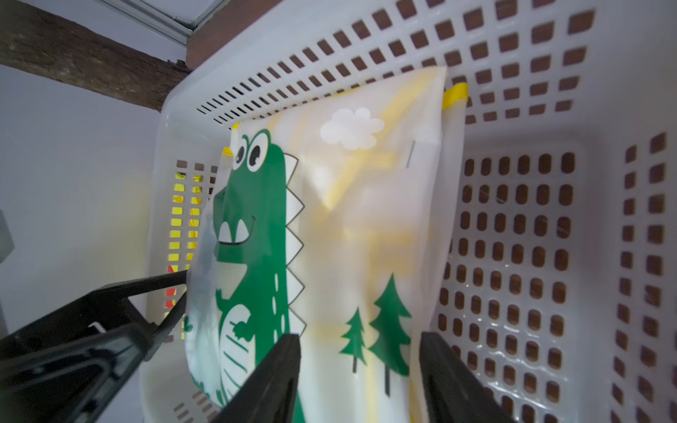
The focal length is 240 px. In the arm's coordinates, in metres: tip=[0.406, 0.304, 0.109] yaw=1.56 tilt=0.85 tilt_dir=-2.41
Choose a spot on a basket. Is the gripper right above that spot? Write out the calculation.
Basket: at (555, 318)
Going straight down, the gripper lands at: (364, 346)
Error right in the image ≈ 0.065 m
Error up in the image ≈ 0.006 m
Image right, in the arm's axes = (cos(yaw), sin(yaw)) = (cos(1.56), sin(1.56)) = (0.011, 1.000)
Image up, in the arm's axes = (-sin(yaw), cos(yaw)) = (-1.000, 0.011)
Move = error right · image right + error up · image up = 0.065 · (0.011, 1.000) + 0.006 · (-1.000, 0.011) = (-0.005, 0.065) m
Target = tip + move = (0.406, 0.304) + (-0.005, 0.065) = (0.401, 0.369) m
Distance to move = √((-0.005)² + 0.065²) = 0.065 m
Lined up (within 0.02 m)? 0.065 ≥ 0.02, so no
